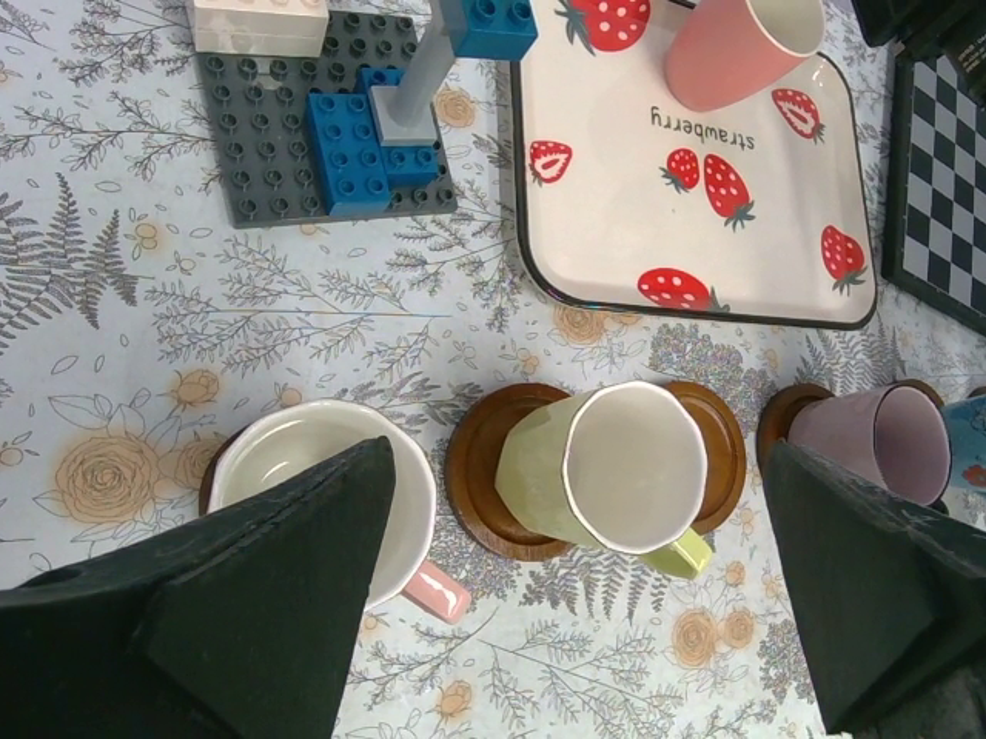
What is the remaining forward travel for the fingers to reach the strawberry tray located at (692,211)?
Something like 35.3 centimeters.
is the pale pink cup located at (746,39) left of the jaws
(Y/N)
N
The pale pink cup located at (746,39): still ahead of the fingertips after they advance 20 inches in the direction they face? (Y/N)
N
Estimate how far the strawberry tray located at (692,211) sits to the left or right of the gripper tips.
Maybe 8.3 centimeters right.
